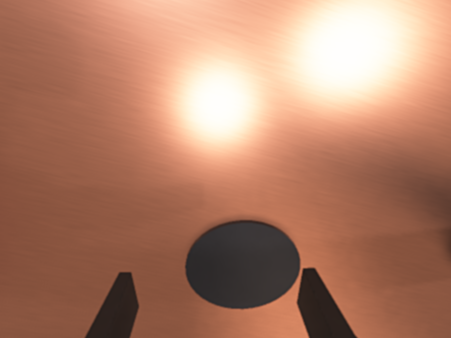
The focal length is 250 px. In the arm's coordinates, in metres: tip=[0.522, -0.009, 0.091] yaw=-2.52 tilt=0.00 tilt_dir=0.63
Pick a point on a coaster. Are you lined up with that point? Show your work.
Coaster: pixel (242, 264)
Going straight down, the gripper lands at: (215, 187)
Error right in the image: about 0.021 m
Error up in the image: about -0.072 m
Image right, in the arm's axes = (cos(yaw), sin(yaw)) = (cos(-2.52), sin(-2.52)) = (-0.813, -0.582)
Image up, in the arm's axes = (-sin(yaw), cos(yaw)) = (0.582, -0.813)
Move = error right * image right + error up * image up = 0.021 * (-0.813, -0.582) + (-0.072) * (0.582, -0.813) = (-0.059, 0.046) m
Goal = tip + move = (0.522, -0.009) + (-0.059, 0.046) = (0.463, 0.037) m
Distance to move = sqrt((-0.059)^2 + 0.046^2) = 0.075 m
Lined up (within 0.02 m)? 0.075 >= 0.02, so no
